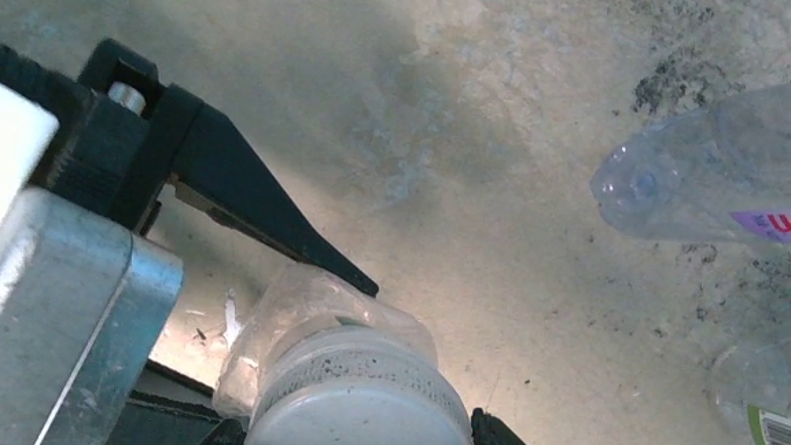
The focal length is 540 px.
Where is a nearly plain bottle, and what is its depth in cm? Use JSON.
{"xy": [703, 176], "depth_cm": 19.9}
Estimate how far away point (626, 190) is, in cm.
26.9
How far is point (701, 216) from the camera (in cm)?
20.4
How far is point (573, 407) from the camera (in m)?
0.272
